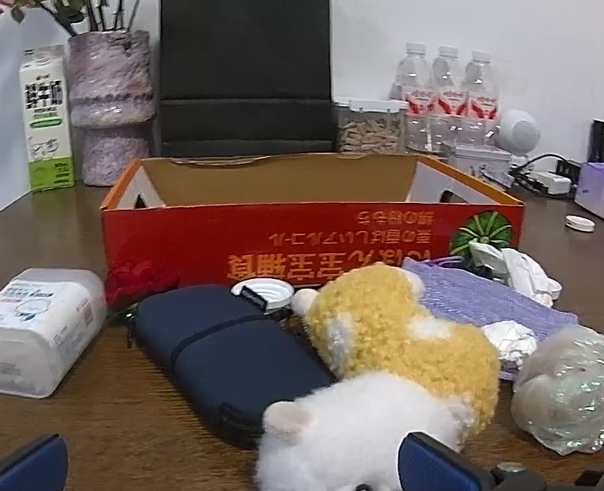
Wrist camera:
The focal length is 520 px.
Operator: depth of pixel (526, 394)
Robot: 23.6 centimeters.
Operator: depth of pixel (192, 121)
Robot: 76.2 centimeters.
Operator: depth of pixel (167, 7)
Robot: 71.0 centimeters.
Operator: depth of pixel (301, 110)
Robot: 77.2 centimeters.
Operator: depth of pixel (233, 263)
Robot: 37.6 centimeters.
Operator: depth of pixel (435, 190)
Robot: 57.9 centimeters.
